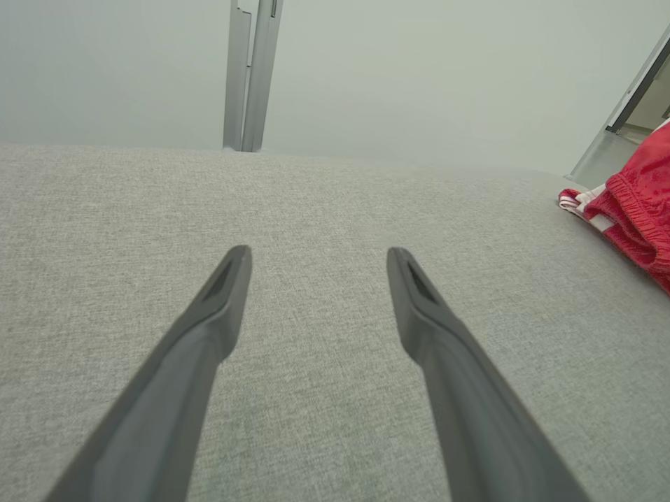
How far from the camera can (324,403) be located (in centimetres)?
14.9

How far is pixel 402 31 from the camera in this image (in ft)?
1.994

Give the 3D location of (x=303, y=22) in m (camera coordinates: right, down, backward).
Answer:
(-0.051, -0.378, -0.541)

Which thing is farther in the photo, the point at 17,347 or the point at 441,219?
the point at 441,219

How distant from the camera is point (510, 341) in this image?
21.1 centimetres

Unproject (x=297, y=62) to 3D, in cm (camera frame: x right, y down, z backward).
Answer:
(-6.4, -33.1, -57.7)

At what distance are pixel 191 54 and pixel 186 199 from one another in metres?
0.402

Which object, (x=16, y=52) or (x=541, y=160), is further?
(x=541, y=160)

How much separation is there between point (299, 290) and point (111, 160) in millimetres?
202

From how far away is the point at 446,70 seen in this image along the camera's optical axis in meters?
0.690

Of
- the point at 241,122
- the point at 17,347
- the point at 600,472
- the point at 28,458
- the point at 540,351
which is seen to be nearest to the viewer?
the point at 28,458

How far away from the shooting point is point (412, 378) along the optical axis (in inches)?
6.78

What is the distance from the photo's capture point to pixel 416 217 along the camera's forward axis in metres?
0.300

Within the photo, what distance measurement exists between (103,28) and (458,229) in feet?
1.803

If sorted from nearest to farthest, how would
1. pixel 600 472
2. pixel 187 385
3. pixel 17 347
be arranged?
pixel 187 385 → pixel 17 347 → pixel 600 472

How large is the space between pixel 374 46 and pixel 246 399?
0.648 m

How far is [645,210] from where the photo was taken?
34.1cm

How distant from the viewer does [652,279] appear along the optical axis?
0.334 metres

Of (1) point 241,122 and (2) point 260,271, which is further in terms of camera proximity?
(1) point 241,122

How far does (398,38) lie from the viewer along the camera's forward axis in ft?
2.011

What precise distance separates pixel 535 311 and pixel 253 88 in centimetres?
54.5

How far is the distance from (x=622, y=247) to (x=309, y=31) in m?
0.530

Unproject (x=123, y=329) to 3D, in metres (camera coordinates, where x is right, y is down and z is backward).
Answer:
(-0.096, 0.036, -0.148)
